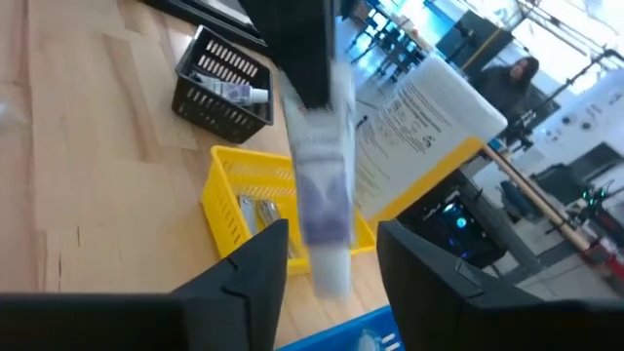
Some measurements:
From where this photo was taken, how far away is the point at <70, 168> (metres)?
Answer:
about 0.231 metres
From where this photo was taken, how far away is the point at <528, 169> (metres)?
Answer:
about 2.927 metres
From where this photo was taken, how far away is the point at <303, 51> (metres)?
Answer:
about 0.132 metres
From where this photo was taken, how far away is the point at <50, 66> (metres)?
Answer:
about 0.283 metres
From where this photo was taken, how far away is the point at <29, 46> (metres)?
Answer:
about 0.285 metres
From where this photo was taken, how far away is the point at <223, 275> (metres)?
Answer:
about 0.065 metres
